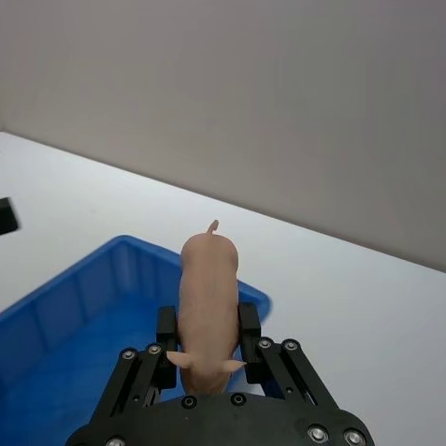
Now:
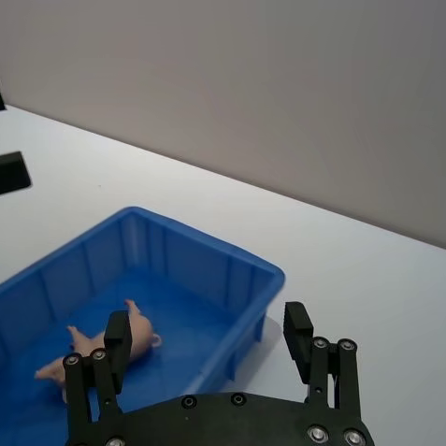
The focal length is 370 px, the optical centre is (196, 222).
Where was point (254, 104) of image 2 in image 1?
[242, 130]
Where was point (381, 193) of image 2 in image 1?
[368, 213]
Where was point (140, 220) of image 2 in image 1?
[131, 248]
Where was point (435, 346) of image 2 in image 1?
[422, 366]
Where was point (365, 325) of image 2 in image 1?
[353, 347]
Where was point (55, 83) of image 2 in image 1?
[51, 112]
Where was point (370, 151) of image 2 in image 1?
[355, 173]
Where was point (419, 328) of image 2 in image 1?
[406, 349]
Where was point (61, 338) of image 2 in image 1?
[54, 367]
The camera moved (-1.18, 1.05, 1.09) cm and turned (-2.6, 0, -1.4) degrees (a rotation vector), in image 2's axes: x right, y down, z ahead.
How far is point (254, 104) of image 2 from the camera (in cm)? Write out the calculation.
In image 1: (242, 130)
Lens distortion: small
With the camera's turn undone = (242, 130) rotated by (2.6, 0, 1.4) degrees = (245, 113)
Disparity in x = 245 − 254 = -9 px, too small to triangulate
Estimated depth ≈ 50.9 cm
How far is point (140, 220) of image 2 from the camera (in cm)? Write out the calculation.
In image 1: (131, 248)
Lens distortion: small
With the camera's turn undone = (131, 248) rotated by (2.6, 0, 1.4) degrees = (131, 230)
Disparity in y = 230 − 220 = 10 px
Pixels from centre = 230 − 222 = 8 px
Depth = (focal length × move down − pixels from centre × move ahead) ÷ disparity = (370 × 1.05 − 8 × 1.09) ÷ 10 = (388.5 − 8.72) ÷ 10 = 379.78 ÷ 10 = 38.0 cm
